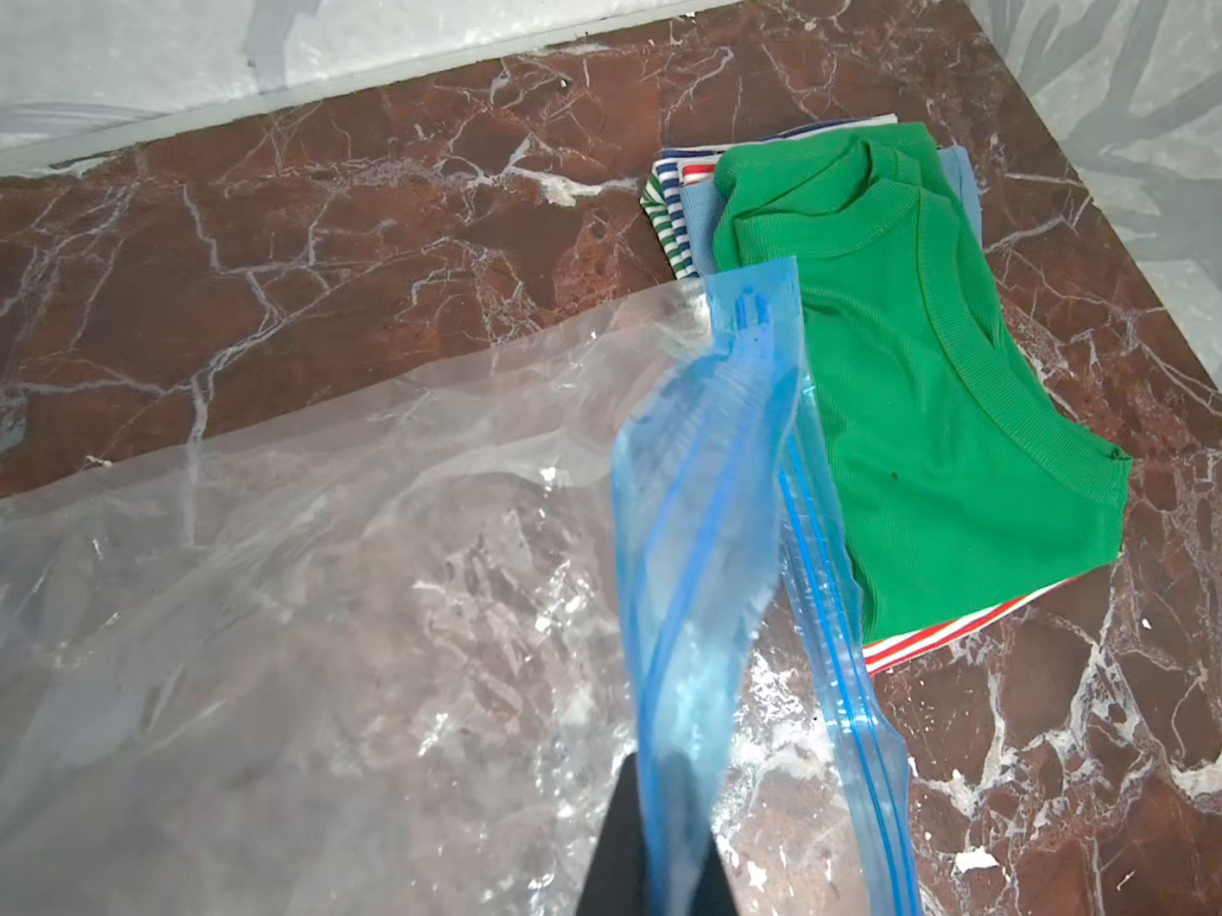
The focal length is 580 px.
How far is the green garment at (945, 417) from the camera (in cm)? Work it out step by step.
Real size ~ 27.7 cm
Opposite edges: (834, 132), (1016, 598)
Size in the image = sqrt((1016 - 834)**2 + (598 - 132)**2) = 500 px
Depth = focal length * real size / size in the image = 580 * 27.7 / 500 = 32.1 cm
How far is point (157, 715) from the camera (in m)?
0.259
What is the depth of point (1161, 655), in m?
0.398
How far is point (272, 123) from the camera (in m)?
0.342
